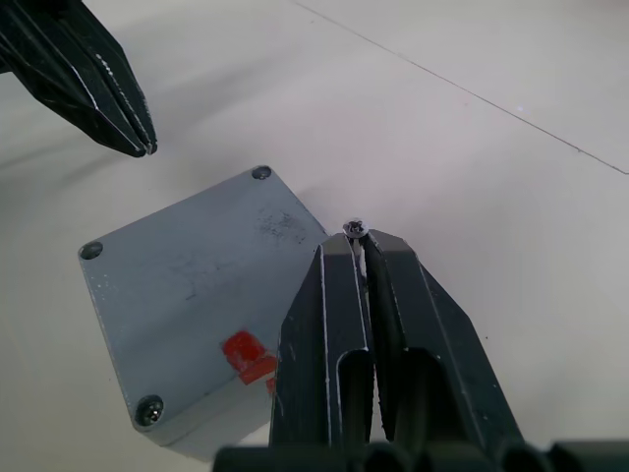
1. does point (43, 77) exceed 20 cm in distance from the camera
nope
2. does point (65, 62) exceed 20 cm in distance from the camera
nope
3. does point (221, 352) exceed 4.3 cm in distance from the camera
yep
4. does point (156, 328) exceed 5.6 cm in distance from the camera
yep
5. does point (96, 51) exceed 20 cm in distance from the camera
nope
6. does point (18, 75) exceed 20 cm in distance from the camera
nope
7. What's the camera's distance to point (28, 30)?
approx. 11.0 cm
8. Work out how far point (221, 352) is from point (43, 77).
approx. 9.6 cm
